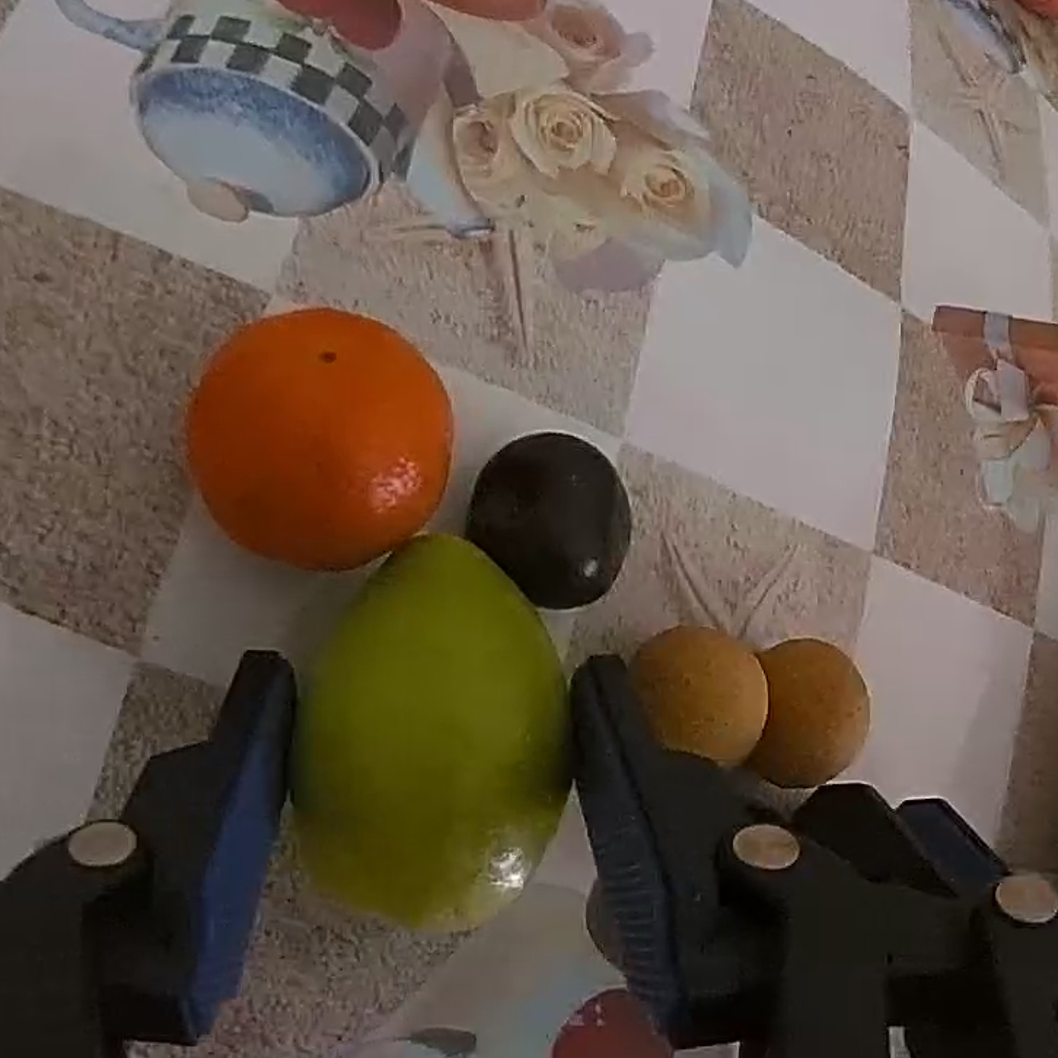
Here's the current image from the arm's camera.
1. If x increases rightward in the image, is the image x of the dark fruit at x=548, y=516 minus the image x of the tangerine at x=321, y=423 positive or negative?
positive
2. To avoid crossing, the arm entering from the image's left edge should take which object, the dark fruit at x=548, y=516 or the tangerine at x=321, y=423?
the tangerine
